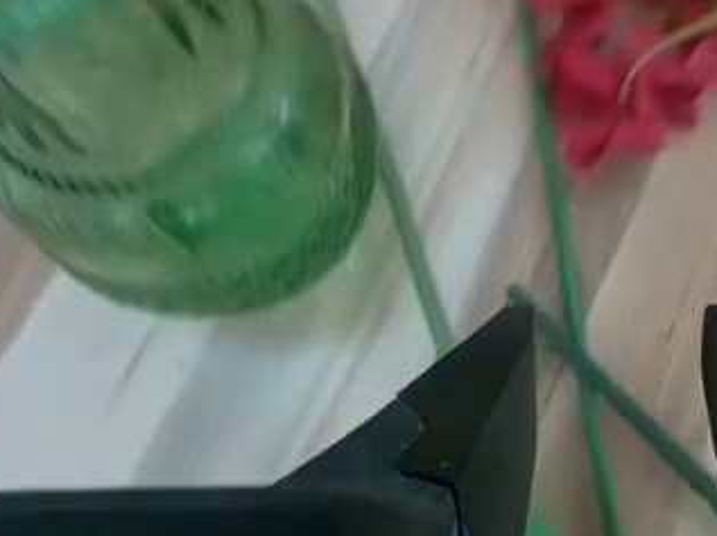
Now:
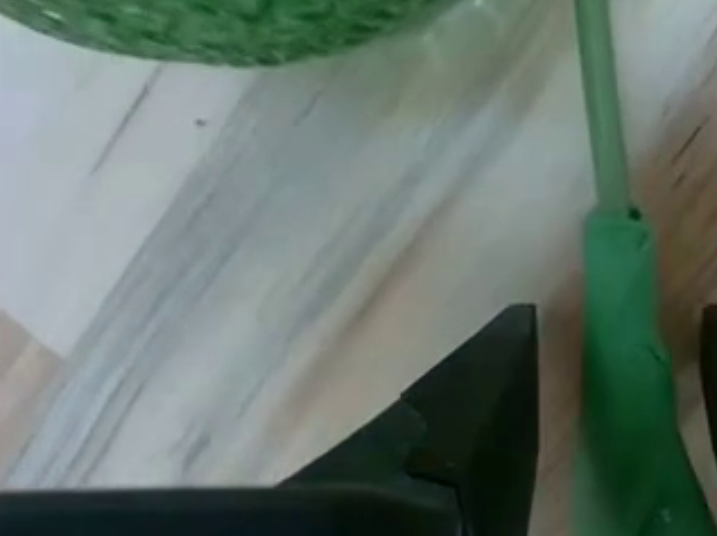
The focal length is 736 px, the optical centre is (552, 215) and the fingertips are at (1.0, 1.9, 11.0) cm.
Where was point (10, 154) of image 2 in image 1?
[45, 405]
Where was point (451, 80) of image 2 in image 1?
[336, 313]
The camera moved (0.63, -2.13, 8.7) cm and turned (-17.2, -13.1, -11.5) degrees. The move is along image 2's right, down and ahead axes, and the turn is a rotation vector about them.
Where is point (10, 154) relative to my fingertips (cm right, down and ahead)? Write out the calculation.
In image 1: (45, 405)
Lens distortion: small
Corrected for the turn = (45, 405) rotated by (17.2, 13.1, 11.5) degrees = (264, 96)
Shift in x = 264 - 10 = 254 px
Pixels from centre = 264 - 552 = -288 px
Depth = (focal length * move right - pixels from centre * move ahead) / shift = (736 * 0.63 - (-288) * 8.7) / 254 = (463.68 - (-2505.6)) / 254 = 2969.28 / 254 = 11.7 cm
Right of the camera = (x - centre x) * depth / focal length = (10 - 552) * 11.7 / 736 = -8.6 cm
Down from the camera = (y - centre y) * depth / focal length = (154 - 215) * 11.7 / 736 = -1.0 cm
Offset = (right, down, depth) - fingertips = (-8.6, -1.0, 11.7) - (1.0, 1.9, 11.0) = (-9.6, -2.9, 0.7) cm
Between the fingers? no
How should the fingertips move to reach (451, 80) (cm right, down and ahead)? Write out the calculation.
In image 1: (336, 313)
Lens distortion: small
Corrected for the turn = (336, 313) rotated by (17.2, 13.1, 11.5) degrees = (516, 64)
Shift in x = 516 - 451 = 65 px
Pixels from centre = 516 - 552 = -36 px
Depth = (focal length * move right - pixels from centre * move ahead) / shift = (736 * 0.63 - (-36) * 8.7) / 65 = (463.68 - (-313.2)) / 65 = 776.88 / 65 = 12.0 cm
Right of the camera = (x - centre x) * depth / focal length = (451 - 552) * 12.0 / 736 = -1.6 cm
Down from the camera = (y - centre y) * depth / focal length = (80 - 215) * 12.0 / 736 = -2.2 cm
Offset = (right, down, depth) - fingertips = (-1.6, -2.2, 12.0) - (1.0, 1.9, 11.0) = (-2.6, -4.1, 1.0) cm
Between the fingers? no
